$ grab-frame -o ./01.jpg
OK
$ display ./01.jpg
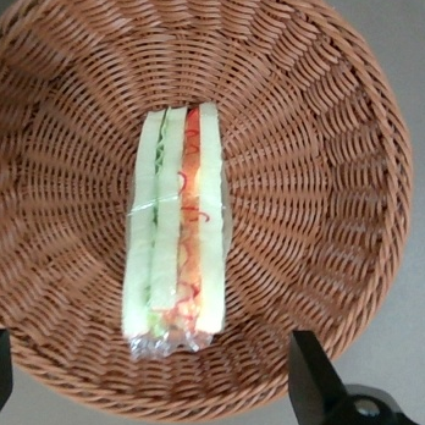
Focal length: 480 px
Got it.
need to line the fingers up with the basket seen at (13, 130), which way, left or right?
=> Left
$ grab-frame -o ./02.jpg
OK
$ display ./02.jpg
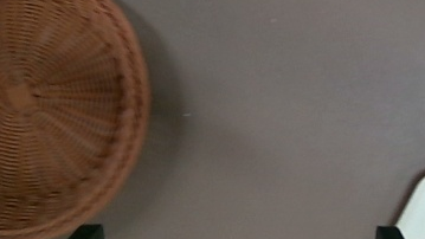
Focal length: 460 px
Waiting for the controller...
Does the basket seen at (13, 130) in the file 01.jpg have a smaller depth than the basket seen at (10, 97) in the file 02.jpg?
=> Yes
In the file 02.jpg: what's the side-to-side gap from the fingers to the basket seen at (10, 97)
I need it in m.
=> 0.27 meters to the left
